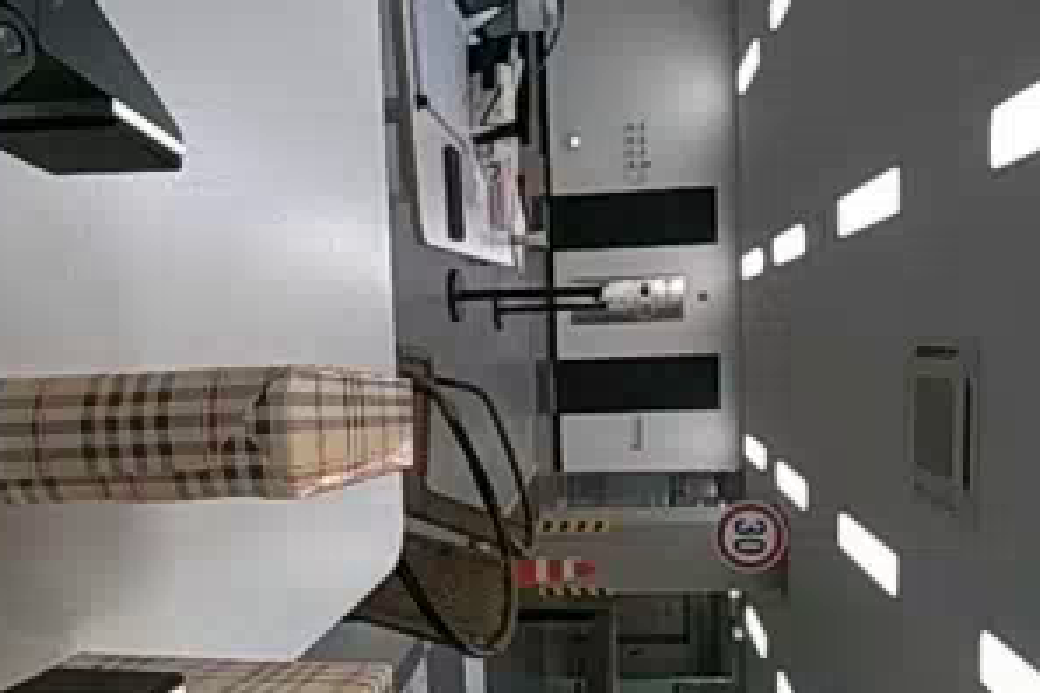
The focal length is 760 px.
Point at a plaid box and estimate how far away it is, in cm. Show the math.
Location: (243, 432)
Endpoints: (156, 374), (158, 500)
Size in the image = √((158 − 156)² + (500 − 374)²) = 126 px
Real size ≈ 2.9 cm
Depth = focal length × real size / size in the image = 760 × 2.9 / 126 = 17.5 cm
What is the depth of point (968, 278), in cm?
368.8
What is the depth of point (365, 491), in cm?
54.8
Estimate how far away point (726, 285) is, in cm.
958.1
